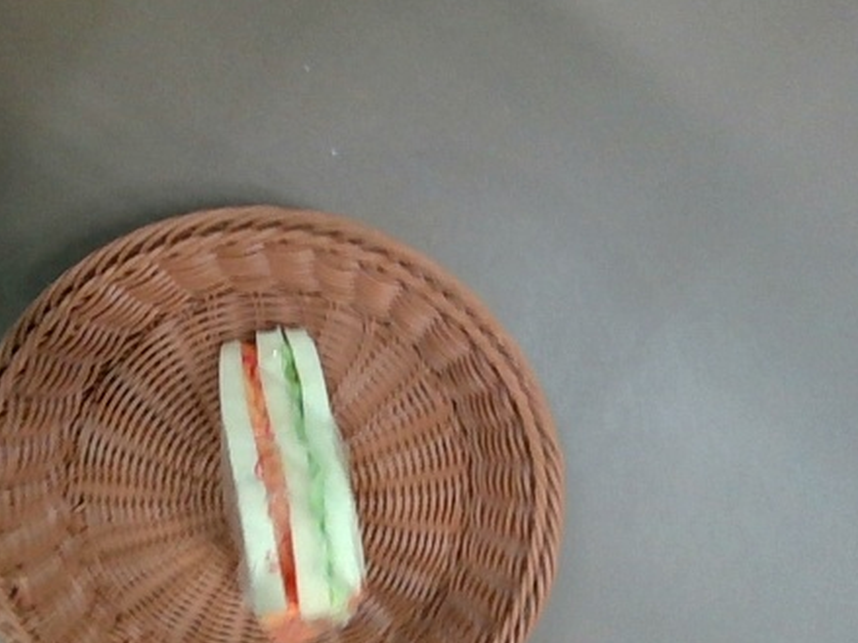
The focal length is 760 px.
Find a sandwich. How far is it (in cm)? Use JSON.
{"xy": [290, 503], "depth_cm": 31.8}
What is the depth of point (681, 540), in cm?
43.5
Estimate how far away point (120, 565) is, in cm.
41.3
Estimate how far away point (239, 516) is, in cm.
32.4
